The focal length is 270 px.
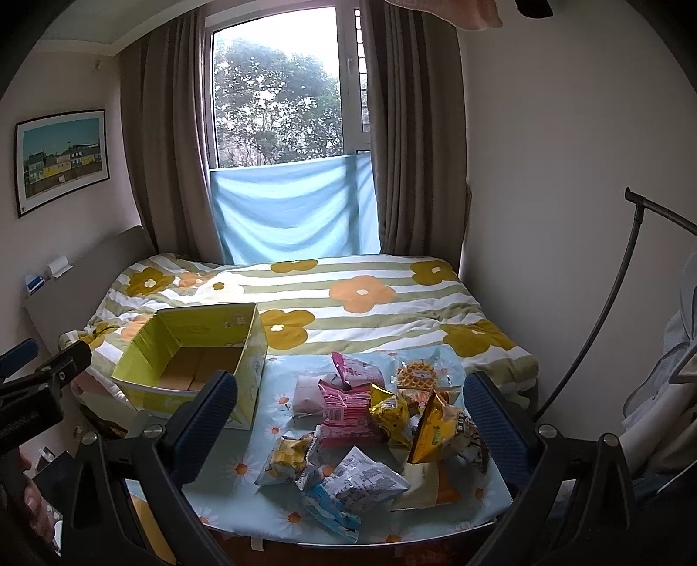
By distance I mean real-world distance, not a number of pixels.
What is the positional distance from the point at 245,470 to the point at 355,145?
157.4cm

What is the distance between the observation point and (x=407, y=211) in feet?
4.687

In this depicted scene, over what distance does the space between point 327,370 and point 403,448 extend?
0.818 feet

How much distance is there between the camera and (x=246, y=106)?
1.242 metres

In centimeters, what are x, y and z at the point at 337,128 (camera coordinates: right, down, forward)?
(-6.6, -99.6, 134.9)

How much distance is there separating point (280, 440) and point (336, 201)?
1433 millimetres

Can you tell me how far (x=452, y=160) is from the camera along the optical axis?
1.234 metres

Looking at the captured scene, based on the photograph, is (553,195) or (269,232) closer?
(553,195)

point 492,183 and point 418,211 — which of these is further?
point 418,211

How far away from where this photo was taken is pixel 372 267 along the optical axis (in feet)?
4.310

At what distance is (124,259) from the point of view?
1.149 meters

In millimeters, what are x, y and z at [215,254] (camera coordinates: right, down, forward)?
(-854, -275, 1547)

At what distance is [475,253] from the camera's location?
1.327 metres

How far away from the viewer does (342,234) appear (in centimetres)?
162.7

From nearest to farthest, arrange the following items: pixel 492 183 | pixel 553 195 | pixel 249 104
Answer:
pixel 553 195 < pixel 492 183 < pixel 249 104

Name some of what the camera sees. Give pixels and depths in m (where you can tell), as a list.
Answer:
- black curved stand [619, 279]
- daisy-print cloth [244, 488]: 0.311 m
- window [279, 105]
- empty yellow-green cardboard box [196, 353]: 0.574 m

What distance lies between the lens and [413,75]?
0.944m

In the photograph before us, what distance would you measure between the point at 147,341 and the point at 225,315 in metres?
0.222
